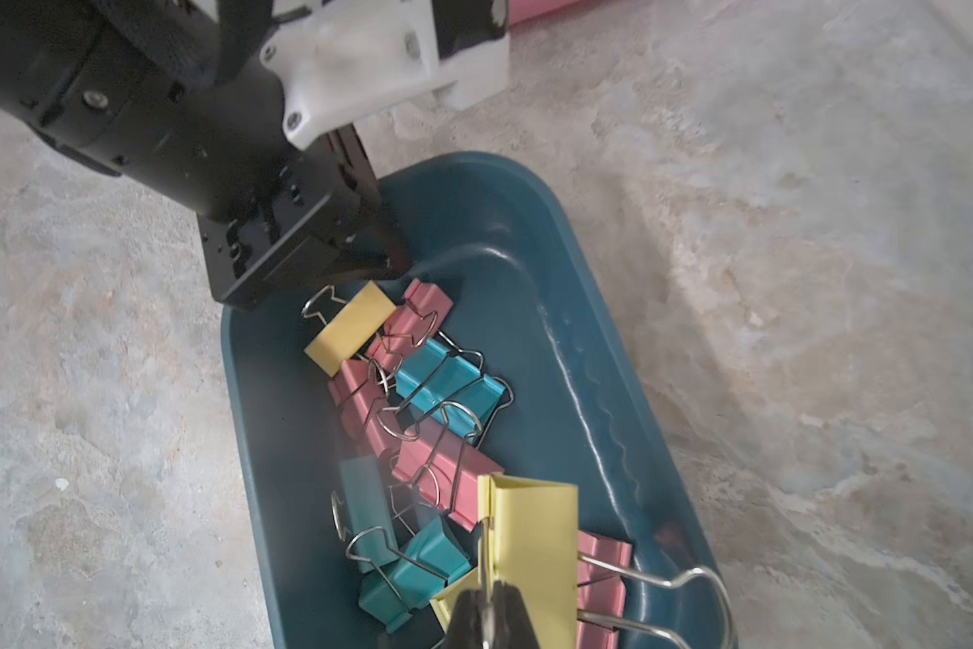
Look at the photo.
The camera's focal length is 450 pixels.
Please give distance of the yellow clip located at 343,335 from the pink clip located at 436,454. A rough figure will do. Roughly 83 mm.
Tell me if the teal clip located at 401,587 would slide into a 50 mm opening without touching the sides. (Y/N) Y.
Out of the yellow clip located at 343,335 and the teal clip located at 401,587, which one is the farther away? The yellow clip.
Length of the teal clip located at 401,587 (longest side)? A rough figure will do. Roughly 54 mm.
